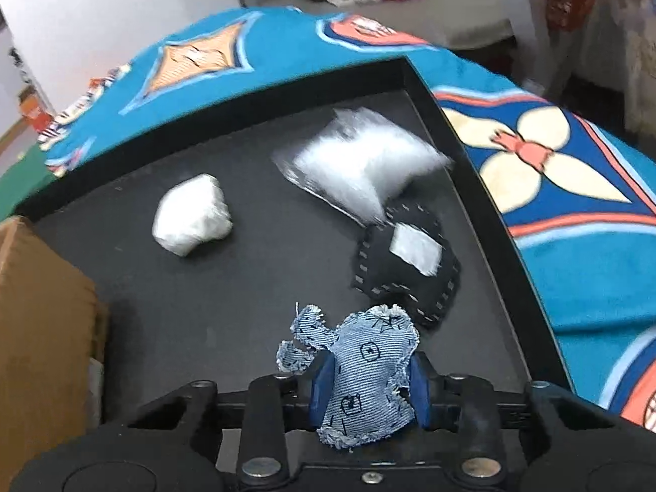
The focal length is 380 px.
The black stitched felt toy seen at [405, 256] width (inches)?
2.1 in
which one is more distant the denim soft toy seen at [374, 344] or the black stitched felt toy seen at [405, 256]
the black stitched felt toy
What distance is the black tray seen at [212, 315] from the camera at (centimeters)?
19.5 cm
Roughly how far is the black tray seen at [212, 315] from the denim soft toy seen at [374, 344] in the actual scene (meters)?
0.110 m
